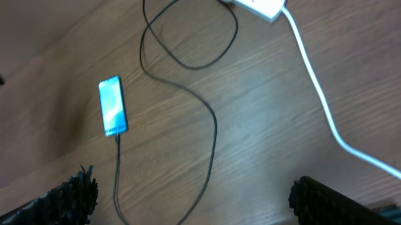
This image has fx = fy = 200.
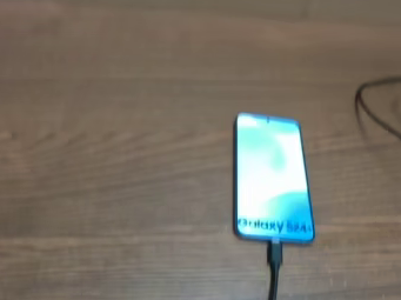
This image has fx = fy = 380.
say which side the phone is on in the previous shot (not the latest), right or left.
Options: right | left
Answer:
left
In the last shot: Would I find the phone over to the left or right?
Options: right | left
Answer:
right
